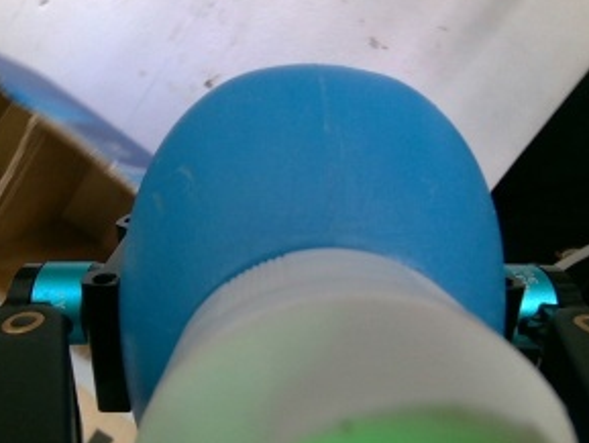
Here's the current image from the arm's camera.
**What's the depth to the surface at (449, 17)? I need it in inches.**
15.5

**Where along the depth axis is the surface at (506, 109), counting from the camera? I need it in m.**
0.412

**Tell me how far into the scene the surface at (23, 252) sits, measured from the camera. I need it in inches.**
11.0

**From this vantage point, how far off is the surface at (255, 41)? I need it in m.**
0.379

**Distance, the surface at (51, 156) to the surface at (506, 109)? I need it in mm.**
371

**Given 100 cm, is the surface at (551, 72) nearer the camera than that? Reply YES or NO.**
YES

